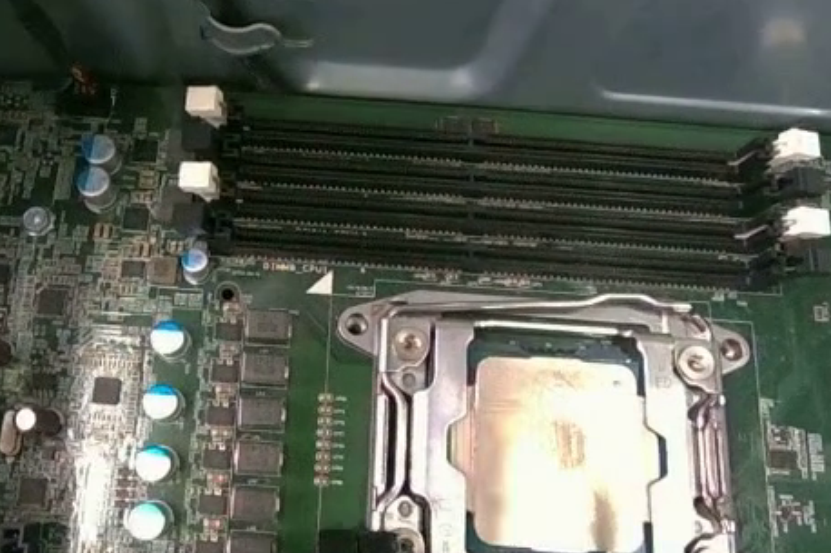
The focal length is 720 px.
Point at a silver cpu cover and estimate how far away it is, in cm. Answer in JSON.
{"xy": [550, 452], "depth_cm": 16.4}
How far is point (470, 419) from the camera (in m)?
0.166
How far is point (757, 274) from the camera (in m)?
0.180
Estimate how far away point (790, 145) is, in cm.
17.5
